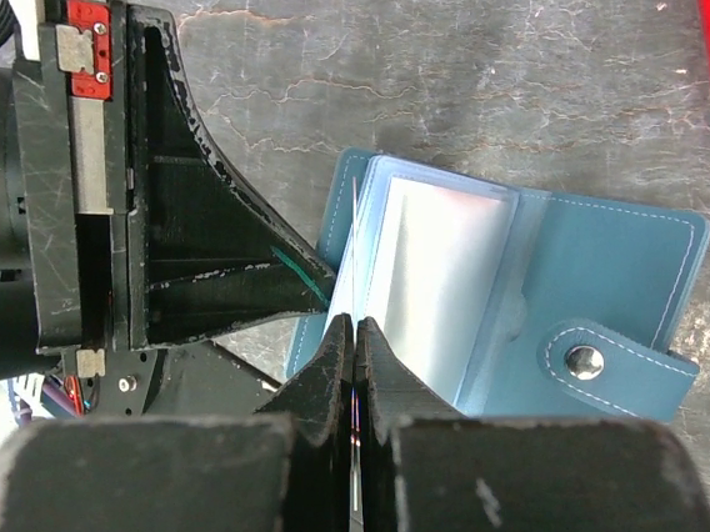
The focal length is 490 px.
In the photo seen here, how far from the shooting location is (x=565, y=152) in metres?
0.20

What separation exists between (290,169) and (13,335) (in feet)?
0.65

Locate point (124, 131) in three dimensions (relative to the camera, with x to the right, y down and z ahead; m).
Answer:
(-0.056, -0.033, 0.119)

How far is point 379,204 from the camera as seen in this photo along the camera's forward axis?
167mm

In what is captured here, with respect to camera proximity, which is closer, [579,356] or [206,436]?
[206,436]

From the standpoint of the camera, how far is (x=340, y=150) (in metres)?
0.25

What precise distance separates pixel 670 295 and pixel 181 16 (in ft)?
0.96

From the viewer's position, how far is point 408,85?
229mm

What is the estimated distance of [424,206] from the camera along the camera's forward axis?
0.17 metres

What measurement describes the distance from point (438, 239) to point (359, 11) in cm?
13.2

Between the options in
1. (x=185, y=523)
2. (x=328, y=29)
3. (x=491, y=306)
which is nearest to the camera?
(x=185, y=523)

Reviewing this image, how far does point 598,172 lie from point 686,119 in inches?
1.37

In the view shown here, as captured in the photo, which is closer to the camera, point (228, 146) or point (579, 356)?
point (579, 356)

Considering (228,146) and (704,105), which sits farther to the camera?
(228,146)

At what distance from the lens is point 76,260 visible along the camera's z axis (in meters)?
0.12

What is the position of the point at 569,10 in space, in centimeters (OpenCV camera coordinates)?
(8.7, -10.3, 19.6)

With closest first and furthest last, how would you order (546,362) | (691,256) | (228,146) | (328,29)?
(691,256) < (546,362) < (328,29) < (228,146)

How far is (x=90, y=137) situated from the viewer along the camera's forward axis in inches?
4.58

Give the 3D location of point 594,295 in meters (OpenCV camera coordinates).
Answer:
(0.082, 0.010, 0.165)

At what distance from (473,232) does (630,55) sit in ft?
0.30

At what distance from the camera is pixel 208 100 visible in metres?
0.28

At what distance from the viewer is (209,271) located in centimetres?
16.3
